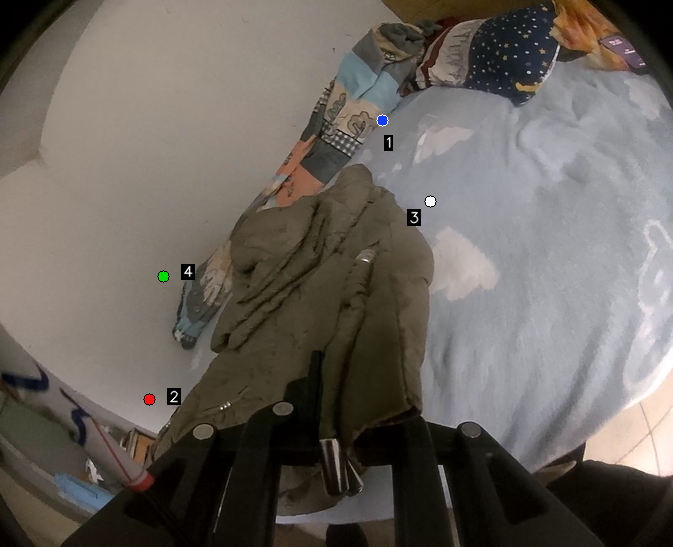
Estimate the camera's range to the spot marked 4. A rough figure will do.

132 cm.

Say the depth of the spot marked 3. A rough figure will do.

32 cm.

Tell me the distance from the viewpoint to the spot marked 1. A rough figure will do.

68 cm.

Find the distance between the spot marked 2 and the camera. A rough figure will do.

85 cm.

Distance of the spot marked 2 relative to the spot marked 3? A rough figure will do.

123 cm.

